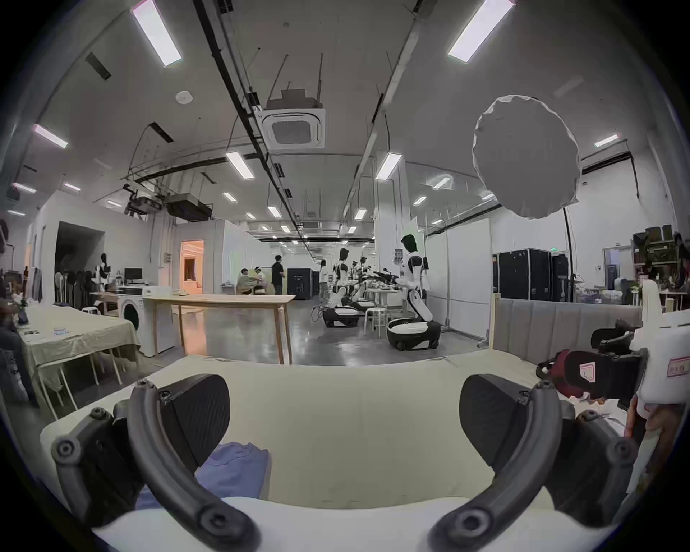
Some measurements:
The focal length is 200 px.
depth reading for point <368, 184> (metres):
7.31
point <196, 346> camera depth (metres):
2.38
d(point <301, 184>, point <327, 204>) (metres):
1.55
point <339, 137> ↔ point <368, 184> distance (metres):
2.50
greater camera distance (point <301, 184>, point <339, 137>):
point <301, 184>
point <327, 204> depth from viewpoint (metres):
8.93
distance from camera to point <328, 390> (metres):
0.80
